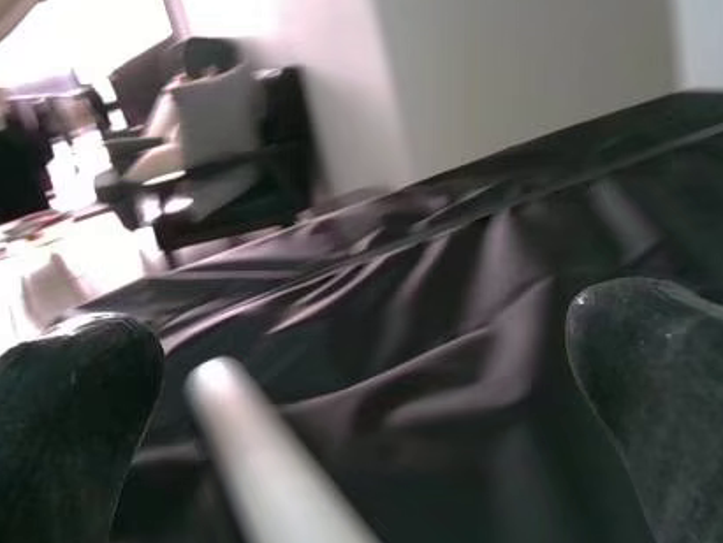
Point <692, 443> — depth? A rough figure will do. Answer: about 76 millimetres
Checking: how far is point <255, 512> from my camera right now? A rough figure will do. Answer: about 264 millimetres
Point <618, 283> and point <458, 406>: which of them is farther from the lens? Answer: point <458, 406>
